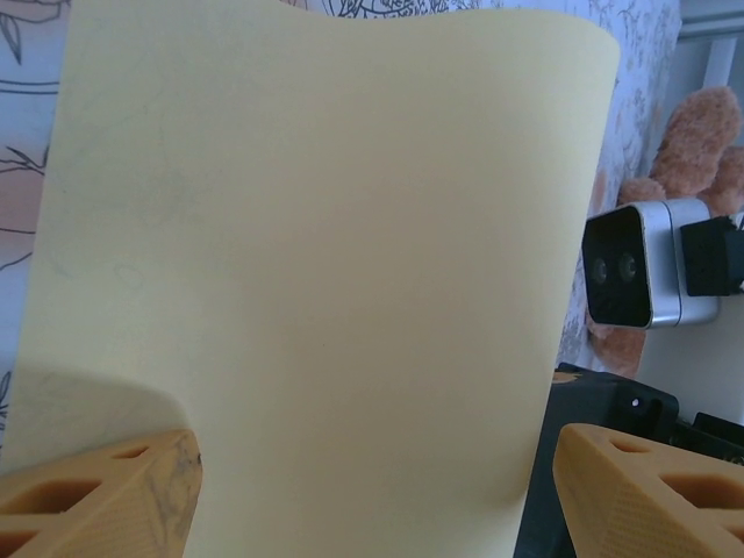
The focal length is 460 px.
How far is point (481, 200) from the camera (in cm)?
11.3
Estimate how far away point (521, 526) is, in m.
0.122
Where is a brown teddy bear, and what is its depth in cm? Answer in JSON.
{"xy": [699, 163], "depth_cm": 47.3}
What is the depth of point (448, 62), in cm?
11.0
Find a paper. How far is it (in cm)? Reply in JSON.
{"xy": [306, 255], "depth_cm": 10.8}
